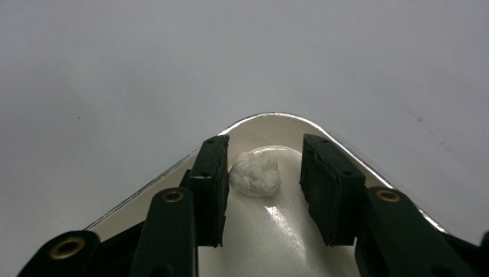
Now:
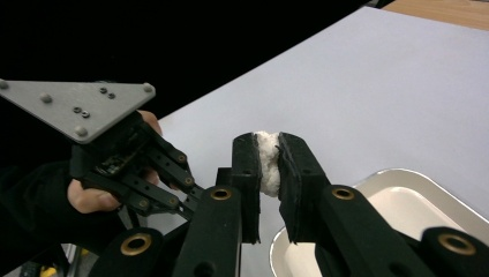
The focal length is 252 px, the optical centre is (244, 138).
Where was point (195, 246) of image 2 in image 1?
on the gripper
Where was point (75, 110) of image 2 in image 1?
out of view
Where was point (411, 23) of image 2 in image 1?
out of view
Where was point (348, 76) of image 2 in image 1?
out of view
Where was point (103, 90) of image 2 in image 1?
out of view
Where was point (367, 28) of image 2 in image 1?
out of view
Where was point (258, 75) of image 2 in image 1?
out of view
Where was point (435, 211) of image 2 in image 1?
hidden
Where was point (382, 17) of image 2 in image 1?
out of view
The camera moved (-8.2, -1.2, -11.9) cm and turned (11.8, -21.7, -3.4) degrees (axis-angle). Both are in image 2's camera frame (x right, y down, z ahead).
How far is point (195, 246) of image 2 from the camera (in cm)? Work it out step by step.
Same point in image 1: it moves with the camera, so can't triangulate
Depth ≈ 5.2 cm
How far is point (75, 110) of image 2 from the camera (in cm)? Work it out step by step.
Same point in image 1: out of view, so can't triangulate
Depth ≈ 16.1 cm
